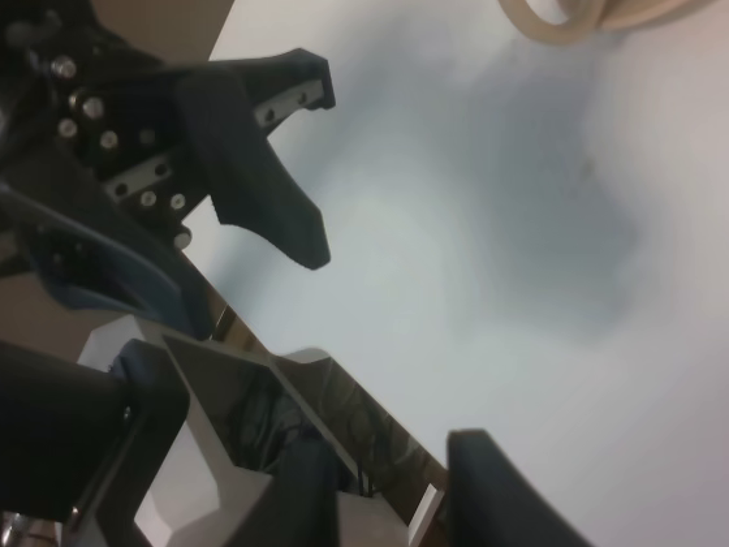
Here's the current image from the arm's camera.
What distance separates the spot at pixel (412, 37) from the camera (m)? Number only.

0.434

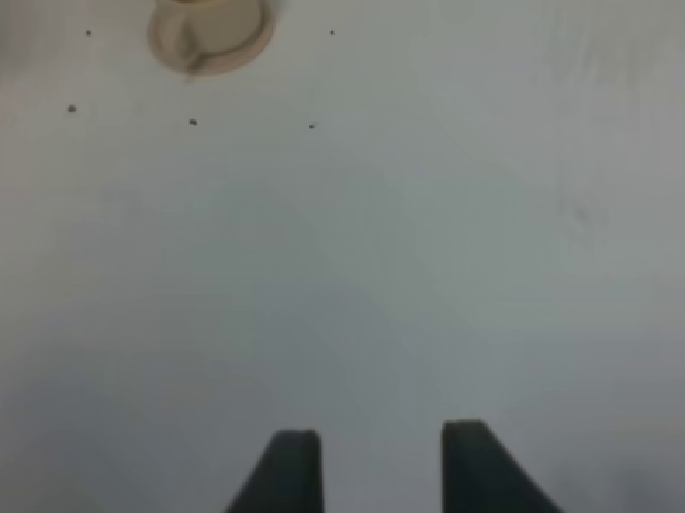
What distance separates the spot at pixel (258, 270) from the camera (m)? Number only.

0.401

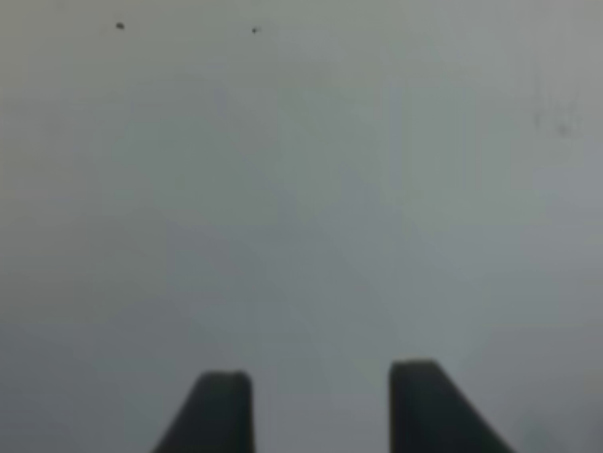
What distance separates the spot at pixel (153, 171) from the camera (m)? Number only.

0.407

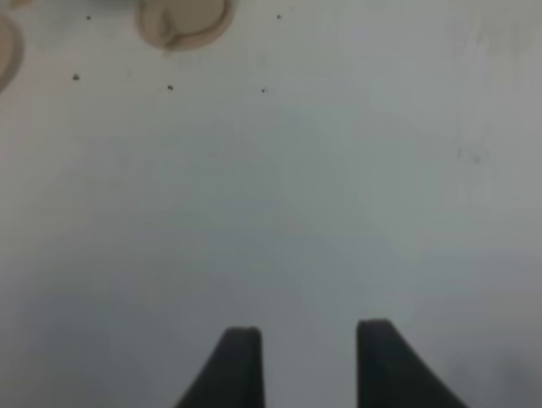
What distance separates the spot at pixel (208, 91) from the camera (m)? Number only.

0.449

